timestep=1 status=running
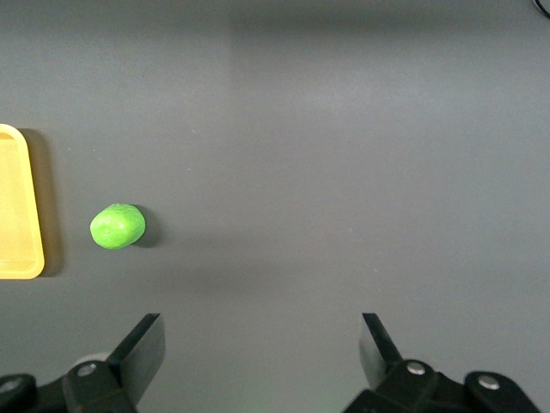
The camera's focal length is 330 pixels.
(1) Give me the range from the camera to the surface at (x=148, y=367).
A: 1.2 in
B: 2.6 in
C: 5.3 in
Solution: C
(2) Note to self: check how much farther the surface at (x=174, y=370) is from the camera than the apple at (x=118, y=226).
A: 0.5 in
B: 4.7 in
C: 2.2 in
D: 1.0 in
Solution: B
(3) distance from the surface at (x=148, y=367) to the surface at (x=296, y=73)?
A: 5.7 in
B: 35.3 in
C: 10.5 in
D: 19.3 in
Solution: D
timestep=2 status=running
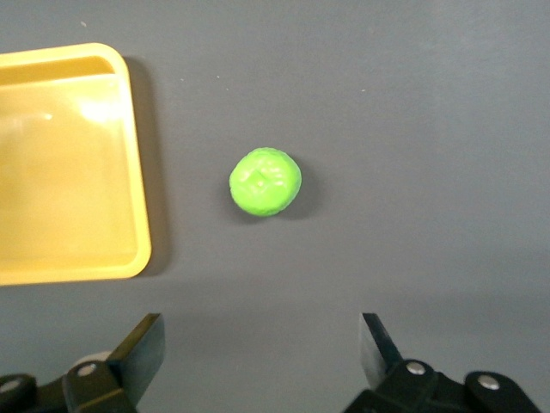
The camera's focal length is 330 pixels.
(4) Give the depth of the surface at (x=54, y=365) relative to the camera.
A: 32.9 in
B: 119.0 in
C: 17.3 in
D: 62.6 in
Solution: C
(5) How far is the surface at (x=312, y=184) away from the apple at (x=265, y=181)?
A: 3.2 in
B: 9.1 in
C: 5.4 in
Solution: A
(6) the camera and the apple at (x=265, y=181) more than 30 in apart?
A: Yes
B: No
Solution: B
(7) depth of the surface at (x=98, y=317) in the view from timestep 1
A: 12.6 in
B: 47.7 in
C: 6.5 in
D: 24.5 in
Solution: D
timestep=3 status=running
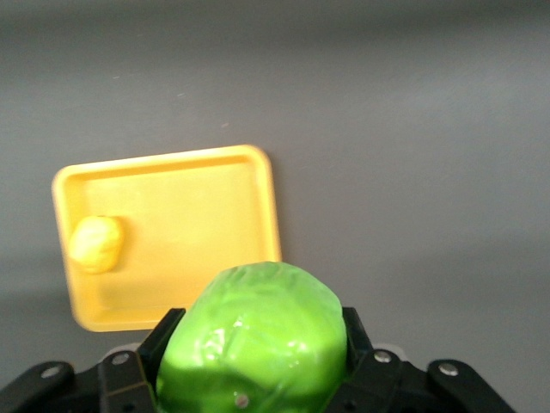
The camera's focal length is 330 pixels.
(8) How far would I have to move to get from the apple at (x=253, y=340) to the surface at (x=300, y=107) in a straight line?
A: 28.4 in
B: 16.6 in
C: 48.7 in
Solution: B
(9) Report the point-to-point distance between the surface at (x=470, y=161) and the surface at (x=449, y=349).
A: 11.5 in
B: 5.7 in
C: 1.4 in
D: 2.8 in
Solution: A
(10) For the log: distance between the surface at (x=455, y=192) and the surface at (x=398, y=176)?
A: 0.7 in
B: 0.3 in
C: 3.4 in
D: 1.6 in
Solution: C
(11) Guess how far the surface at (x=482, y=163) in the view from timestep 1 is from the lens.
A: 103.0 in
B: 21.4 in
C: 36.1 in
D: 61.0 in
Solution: B
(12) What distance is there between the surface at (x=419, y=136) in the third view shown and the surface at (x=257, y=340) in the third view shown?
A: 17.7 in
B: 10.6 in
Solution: A
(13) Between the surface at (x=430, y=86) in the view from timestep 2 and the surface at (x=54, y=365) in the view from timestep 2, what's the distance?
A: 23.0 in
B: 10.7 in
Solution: A
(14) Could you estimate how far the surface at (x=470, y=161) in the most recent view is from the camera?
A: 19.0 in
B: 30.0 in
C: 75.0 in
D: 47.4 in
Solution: A
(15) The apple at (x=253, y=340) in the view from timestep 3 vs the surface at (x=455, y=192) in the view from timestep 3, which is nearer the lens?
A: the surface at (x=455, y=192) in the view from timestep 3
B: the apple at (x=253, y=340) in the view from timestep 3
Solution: B
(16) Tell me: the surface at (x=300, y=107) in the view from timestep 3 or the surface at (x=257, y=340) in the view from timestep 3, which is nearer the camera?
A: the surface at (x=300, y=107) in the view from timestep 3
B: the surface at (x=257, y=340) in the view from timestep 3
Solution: B
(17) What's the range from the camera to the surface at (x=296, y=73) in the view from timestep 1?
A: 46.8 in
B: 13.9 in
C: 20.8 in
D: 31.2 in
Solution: C
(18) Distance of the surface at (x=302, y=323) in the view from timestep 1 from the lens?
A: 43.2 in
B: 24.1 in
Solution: B
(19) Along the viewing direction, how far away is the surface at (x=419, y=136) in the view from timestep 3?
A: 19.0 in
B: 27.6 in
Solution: A
